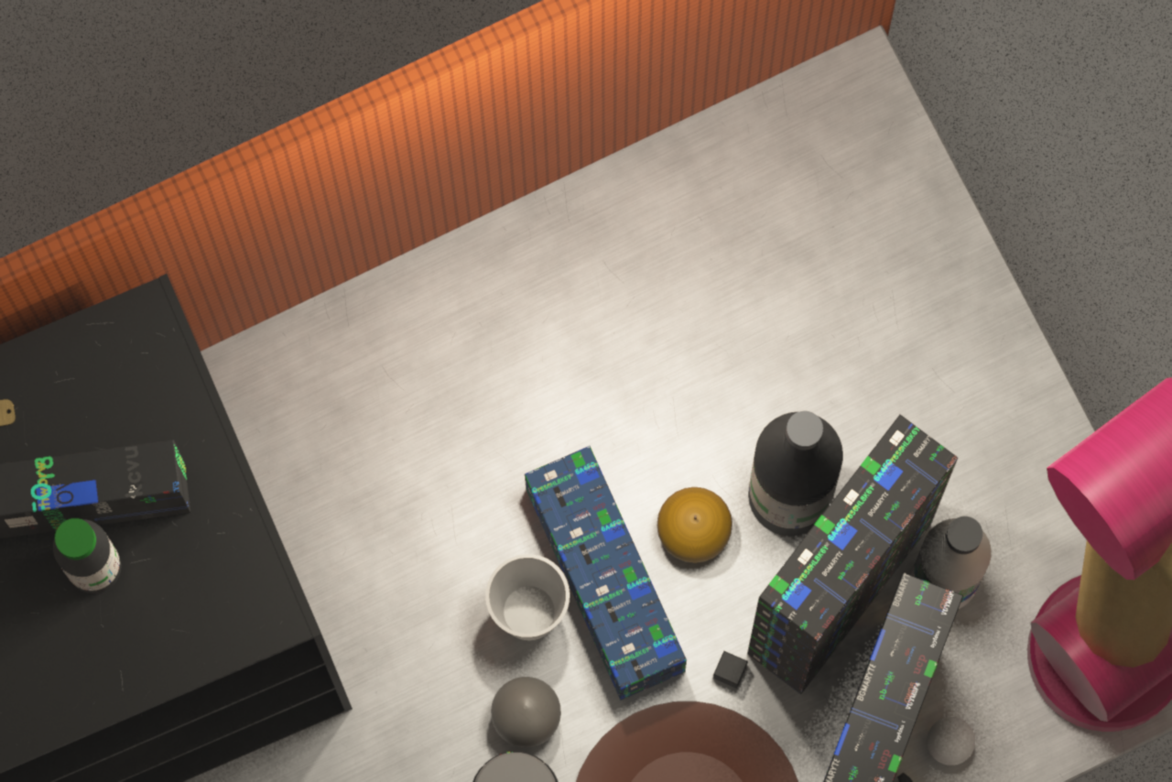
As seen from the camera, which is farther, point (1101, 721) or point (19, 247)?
point (19, 247)

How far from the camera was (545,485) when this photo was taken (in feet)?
12.882

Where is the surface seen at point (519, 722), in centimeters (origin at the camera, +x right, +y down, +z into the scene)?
(-5.8, 29.0, 389.9)

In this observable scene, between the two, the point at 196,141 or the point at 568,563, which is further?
the point at 196,141

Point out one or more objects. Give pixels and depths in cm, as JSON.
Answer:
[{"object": "cup", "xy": [527, 596], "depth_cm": 397.8}, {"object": "ball", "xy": [950, 741], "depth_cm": 391.1}]

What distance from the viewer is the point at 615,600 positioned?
12.812ft

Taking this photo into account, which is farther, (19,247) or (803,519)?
(19,247)

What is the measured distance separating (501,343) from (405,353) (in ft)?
0.287

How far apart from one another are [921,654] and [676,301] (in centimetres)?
50.1

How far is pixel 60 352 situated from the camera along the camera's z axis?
3580 millimetres

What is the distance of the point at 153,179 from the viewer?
4774 millimetres

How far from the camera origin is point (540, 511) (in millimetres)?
3928

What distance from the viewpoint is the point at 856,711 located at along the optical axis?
12.060 feet

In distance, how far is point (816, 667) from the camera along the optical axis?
3.885 m

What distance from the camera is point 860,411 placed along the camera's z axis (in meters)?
4.015

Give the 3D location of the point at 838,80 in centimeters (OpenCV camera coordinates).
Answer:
(23.1, -28.5, 407.9)

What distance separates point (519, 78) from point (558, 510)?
0.437m

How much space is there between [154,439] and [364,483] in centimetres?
46.5
